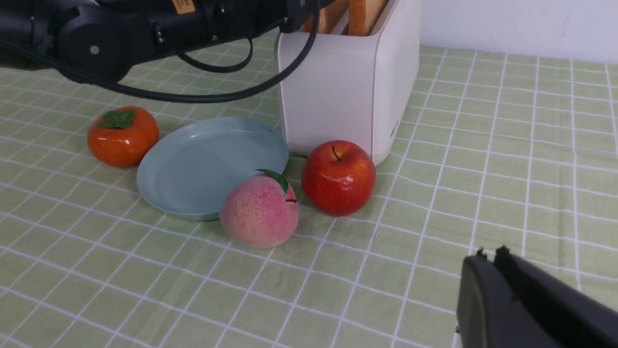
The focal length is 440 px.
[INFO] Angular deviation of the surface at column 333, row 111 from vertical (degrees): 2
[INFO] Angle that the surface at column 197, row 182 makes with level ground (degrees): 1
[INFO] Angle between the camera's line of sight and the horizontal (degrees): 41
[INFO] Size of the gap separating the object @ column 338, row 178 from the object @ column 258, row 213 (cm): 1
